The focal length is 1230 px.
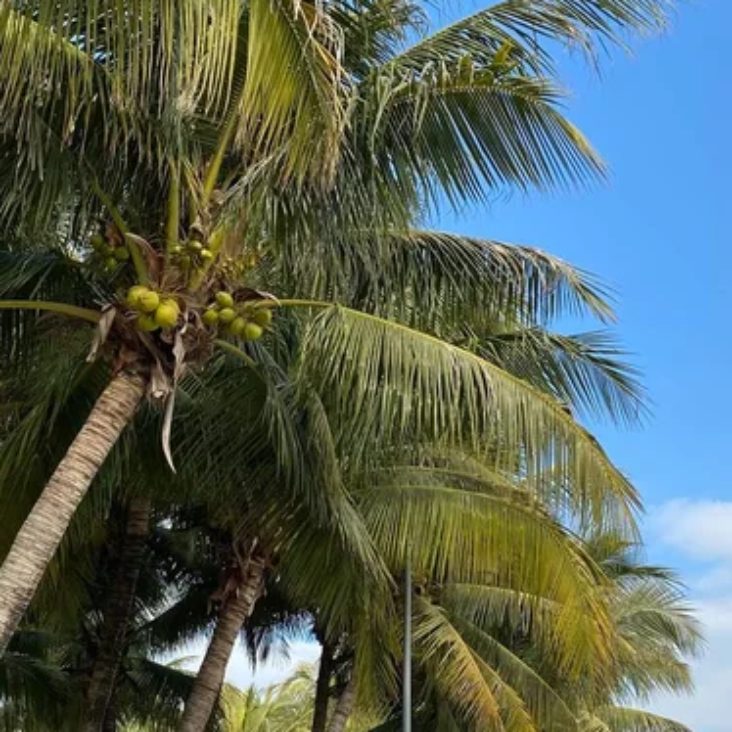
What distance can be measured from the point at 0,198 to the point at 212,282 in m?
2.06

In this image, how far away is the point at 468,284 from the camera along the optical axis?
33.6 ft

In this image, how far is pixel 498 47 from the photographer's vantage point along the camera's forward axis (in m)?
8.89

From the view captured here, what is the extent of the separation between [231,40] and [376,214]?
2.90m

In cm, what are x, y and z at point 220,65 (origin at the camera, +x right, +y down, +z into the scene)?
(-76, -157, 633)

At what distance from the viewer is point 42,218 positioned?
8647 mm

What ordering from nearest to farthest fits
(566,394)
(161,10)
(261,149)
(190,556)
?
(161,10), (261,149), (566,394), (190,556)

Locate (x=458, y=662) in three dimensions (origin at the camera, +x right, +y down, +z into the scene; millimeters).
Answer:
(1184, 3764, 15764)

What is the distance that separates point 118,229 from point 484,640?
1178 centimetres

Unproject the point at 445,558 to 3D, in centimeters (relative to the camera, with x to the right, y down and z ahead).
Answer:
(68, 165, 1061)

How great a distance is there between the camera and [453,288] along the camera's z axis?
10222 millimetres

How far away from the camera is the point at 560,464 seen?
859 centimetres

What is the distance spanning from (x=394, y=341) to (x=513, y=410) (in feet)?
3.10

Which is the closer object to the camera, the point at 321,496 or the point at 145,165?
the point at 145,165

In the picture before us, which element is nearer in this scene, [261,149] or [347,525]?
[261,149]

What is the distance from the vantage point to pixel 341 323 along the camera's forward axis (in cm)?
852

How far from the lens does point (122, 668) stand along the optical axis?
58.3ft

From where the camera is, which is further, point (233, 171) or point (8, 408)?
point (8, 408)

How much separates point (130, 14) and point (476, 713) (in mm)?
11967

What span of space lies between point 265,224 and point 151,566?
9.78 m

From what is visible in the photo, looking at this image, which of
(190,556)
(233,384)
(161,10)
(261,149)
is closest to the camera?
(161,10)

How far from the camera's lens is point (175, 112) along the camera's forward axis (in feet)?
23.6

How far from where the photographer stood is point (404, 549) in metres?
11.0
